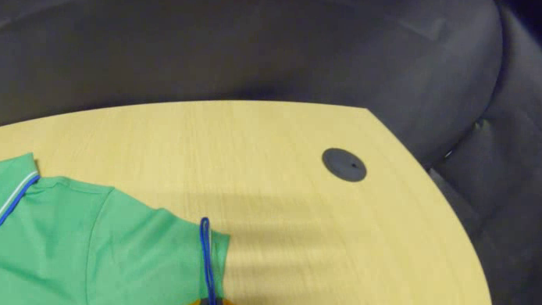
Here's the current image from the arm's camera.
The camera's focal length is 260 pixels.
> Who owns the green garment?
The photo can't show who owns it.
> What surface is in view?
It's a light wood-look tabletop with a curved edge.
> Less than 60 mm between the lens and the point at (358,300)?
no
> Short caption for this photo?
Green shirt on a wooden table
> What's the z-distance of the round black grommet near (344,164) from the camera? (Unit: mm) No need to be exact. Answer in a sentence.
The range from the camera to the round black grommet near (344,164) is 277 mm.
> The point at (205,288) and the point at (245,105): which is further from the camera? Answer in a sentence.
Seen from the camera, of the point at (205,288) and the point at (245,105) the further one is the point at (245,105).
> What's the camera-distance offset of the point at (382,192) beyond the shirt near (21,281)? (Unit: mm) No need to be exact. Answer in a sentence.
Relative to the shirt near (21,281), the point at (382,192) is further back by 169 mm.
